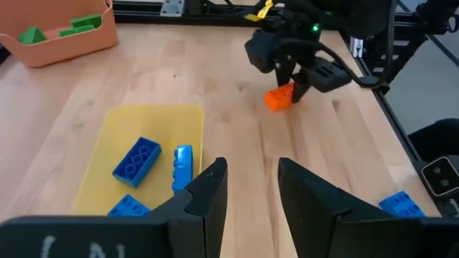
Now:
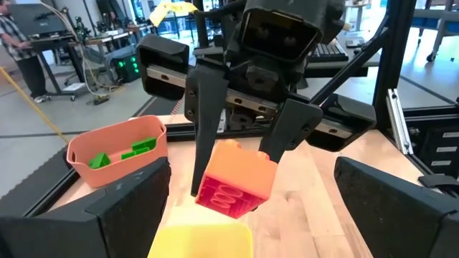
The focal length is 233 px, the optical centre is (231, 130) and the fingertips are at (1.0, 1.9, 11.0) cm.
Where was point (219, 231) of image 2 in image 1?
[173, 111]
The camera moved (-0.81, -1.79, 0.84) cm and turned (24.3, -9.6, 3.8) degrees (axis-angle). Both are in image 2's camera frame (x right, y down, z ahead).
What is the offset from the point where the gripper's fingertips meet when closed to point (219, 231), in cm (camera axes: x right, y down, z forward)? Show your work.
In image 1: (173, 111)
Lens distortion: small
Corrected for the turn = (173, 111) rotated by (-24.3, 9.6, -3.8) degrees = (214, 215)
Shift in y = 215 - 231 = -16 px
Pixels from centre = 215 - 130 = 85 px
Depth = (focal length · move down - pixels from centre · move ahead) / shift = (233 · (-1.79) - 85 · 0.84) / (-16) = (-417.07 - 71.4) / (-16) = -488.47 / (-16) = 30.5 cm
Right of the camera = (x - centre x) · depth / focal length = (219 - 231) · 30.5 / 233 = -1.6 cm
Down from the camera = (y - centre y) · depth / focal length = (231 - 130) · 30.5 / 233 = 13.2 cm
From the fingertips = (right, down, depth) - fingertips = (-1.6, 13.2, 30.5) - (1.0, 1.9, 11.0) = (-2.6, 11.3, 19.5) cm
Between the fingers? no
